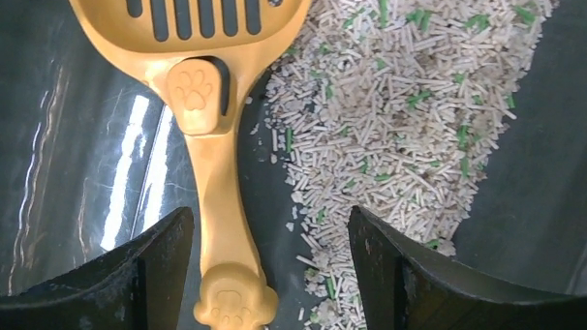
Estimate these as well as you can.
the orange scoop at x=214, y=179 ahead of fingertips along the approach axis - 0.02 meters
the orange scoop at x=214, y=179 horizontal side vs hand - left
